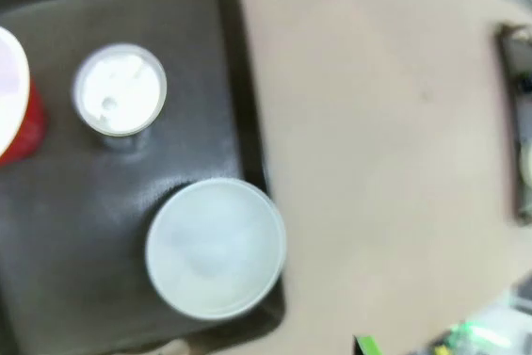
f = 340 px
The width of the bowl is 4.7 inches.
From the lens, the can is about 6.8 inches away.
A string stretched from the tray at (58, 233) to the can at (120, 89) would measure 6.3 inches.
